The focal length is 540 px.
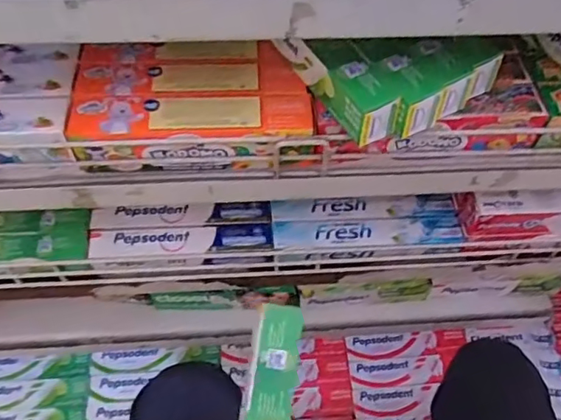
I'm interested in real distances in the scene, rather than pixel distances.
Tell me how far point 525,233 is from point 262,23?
336mm

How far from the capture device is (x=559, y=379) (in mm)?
836

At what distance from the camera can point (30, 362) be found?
0.869 m

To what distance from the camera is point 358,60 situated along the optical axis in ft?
1.154

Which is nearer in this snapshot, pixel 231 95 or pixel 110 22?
pixel 110 22

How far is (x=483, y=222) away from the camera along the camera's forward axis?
0.466 meters

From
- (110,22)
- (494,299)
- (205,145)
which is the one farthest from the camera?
(494,299)

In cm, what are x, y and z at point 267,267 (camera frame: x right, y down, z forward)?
(-1.0, 5.6, 51.8)

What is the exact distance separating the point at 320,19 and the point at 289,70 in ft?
0.349

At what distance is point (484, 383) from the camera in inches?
22.69

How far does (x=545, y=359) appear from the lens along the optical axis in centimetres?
85.5

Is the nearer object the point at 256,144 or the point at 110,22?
the point at 110,22

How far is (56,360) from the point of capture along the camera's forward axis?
0.875 meters

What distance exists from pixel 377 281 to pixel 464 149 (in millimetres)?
269

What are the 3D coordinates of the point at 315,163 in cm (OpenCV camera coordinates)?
(2.7, -3.3, 40.2)

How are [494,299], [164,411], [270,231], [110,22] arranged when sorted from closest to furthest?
[110,22], [270,231], [164,411], [494,299]

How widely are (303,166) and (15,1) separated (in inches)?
7.97

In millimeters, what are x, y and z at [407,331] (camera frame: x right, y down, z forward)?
(211, 203, 873)

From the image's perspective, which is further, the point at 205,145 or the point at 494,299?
the point at 494,299

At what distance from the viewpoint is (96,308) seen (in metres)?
0.664

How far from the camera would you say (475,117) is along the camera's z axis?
0.374 m

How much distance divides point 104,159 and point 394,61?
20.6cm

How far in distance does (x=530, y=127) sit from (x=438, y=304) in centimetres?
35.4
